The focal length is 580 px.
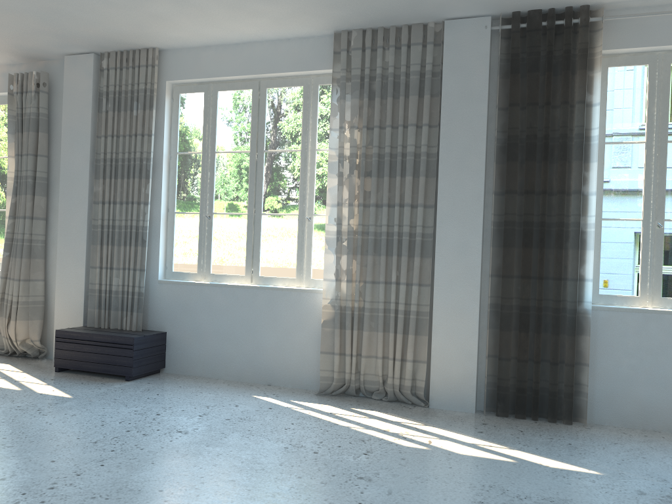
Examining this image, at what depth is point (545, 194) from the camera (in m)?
4.54

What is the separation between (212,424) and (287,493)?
1.30 metres

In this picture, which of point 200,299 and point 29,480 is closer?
point 29,480

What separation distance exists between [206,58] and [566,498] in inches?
191

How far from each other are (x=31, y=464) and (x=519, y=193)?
12.8 feet

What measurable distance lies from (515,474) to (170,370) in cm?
362

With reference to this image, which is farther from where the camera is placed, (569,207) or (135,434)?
(569,207)

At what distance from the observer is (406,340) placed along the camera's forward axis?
494 centimetres

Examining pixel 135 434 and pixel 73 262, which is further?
pixel 73 262

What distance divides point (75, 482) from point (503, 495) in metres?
2.23

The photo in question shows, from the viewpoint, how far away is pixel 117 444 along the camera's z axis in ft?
11.9

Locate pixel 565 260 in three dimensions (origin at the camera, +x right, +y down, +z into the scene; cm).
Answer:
(181, 1, 460)

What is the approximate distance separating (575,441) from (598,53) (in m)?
2.93

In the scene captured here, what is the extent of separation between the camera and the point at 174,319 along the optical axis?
5.78 meters

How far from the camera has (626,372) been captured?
4.47m

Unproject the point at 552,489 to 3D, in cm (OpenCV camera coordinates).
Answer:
(118, 125, 316)

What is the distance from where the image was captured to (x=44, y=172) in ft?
20.3

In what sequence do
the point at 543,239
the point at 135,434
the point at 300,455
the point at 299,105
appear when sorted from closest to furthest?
1. the point at 300,455
2. the point at 135,434
3. the point at 543,239
4. the point at 299,105

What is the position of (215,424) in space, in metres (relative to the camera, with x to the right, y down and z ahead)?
(-0.85, 1.17, 4.11)

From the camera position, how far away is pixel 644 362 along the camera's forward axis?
4.43 meters

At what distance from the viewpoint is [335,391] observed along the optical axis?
5116 mm

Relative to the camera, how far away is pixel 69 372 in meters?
5.64

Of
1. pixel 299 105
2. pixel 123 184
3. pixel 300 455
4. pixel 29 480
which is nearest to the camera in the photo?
pixel 29 480
